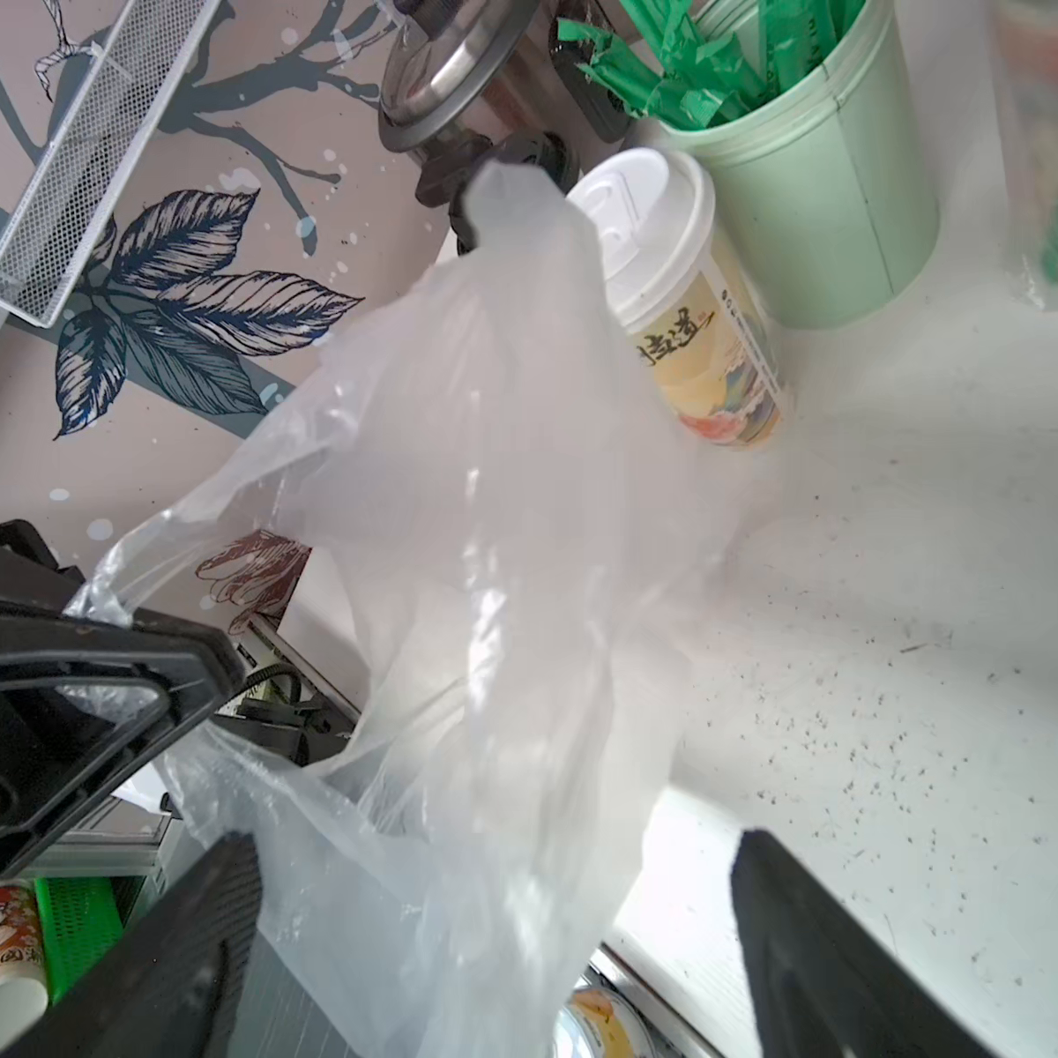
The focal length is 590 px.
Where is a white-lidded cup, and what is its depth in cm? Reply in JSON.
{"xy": [678, 295], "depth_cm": 26.4}
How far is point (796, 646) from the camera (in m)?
0.329
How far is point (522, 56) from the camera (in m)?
0.450
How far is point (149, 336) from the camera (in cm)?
64.3
